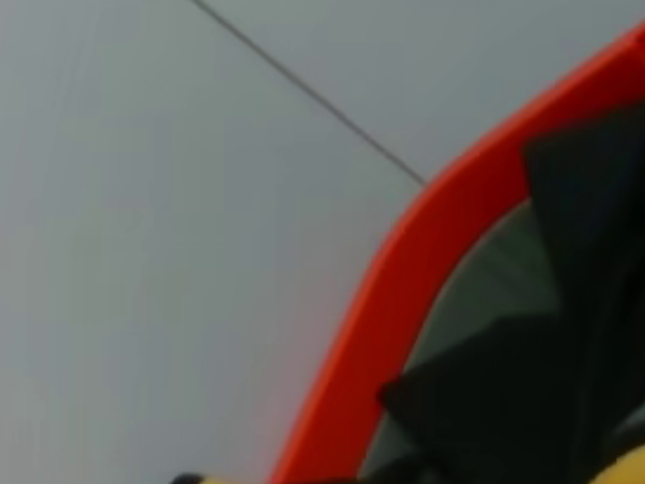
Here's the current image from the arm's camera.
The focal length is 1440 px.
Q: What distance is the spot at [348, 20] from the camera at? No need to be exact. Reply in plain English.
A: The spot at [348, 20] sits about 54 cm away.
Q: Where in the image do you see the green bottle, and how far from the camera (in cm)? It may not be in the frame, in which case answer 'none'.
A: none
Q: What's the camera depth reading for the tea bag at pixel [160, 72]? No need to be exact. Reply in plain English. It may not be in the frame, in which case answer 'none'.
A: none
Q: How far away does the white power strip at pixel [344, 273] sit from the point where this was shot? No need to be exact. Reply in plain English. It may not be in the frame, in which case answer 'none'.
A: none
